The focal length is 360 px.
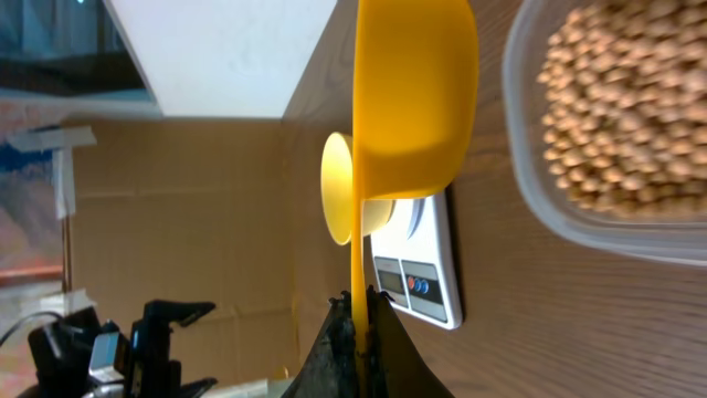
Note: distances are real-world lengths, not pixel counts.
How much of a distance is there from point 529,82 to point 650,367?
16.1 cm

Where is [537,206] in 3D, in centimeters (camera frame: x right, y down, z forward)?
(8.2, 0.4, 15.7)

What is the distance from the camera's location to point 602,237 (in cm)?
13.1

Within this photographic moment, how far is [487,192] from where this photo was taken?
0.954ft

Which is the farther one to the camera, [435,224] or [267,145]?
[267,145]

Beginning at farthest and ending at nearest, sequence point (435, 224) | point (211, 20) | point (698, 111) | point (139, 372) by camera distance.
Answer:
point (211, 20) > point (139, 372) > point (435, 224) > point (698, 111)

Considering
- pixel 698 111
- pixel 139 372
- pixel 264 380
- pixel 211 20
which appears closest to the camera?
pixel 698 111

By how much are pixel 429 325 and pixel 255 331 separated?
82.2cm

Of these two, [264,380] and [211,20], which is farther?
[264,380]

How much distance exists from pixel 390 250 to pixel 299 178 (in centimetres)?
58.7

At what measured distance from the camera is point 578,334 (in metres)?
0.221

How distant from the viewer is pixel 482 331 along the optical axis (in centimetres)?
30.5

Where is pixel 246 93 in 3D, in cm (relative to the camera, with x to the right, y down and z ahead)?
(-27.3, -27.5, 94.7)

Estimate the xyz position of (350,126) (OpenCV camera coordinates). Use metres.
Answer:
(0.001, -0.113, 0.574)

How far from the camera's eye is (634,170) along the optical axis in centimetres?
13.5

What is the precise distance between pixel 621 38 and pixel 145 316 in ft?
1.775

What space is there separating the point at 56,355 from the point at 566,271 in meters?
0.574

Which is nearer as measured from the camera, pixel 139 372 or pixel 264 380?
pixel 139 372

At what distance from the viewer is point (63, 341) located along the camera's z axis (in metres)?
0.450

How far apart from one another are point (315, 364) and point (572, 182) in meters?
0.141

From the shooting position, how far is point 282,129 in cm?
115.6

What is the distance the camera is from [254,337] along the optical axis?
106.9 cm

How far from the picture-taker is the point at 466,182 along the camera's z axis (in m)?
0.315
